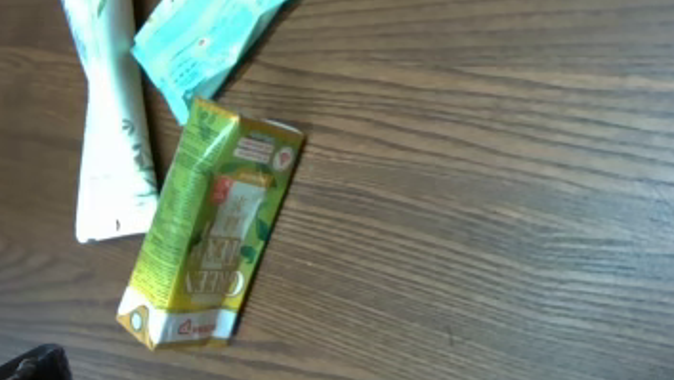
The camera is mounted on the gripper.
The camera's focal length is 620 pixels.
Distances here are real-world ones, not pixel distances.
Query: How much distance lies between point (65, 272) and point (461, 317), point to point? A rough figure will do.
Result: approximately 32 centimeters
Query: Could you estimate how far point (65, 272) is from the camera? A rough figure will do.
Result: approximately 48 centimeters
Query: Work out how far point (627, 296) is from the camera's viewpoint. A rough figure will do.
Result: approximately 26 centimeters
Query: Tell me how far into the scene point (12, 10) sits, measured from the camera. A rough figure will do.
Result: approximately 56 centimeters
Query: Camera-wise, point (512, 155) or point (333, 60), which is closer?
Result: point (512, 155)
